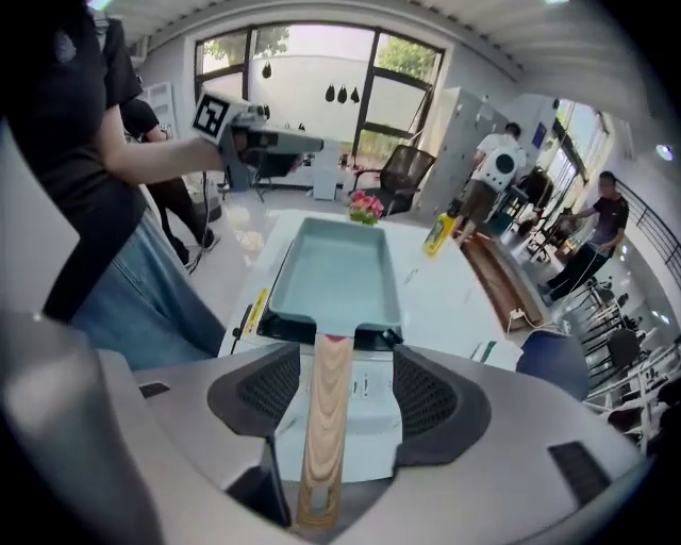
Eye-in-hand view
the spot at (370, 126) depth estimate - 1.902 m
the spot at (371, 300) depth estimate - 0.232 m
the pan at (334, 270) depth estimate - 0.262 m
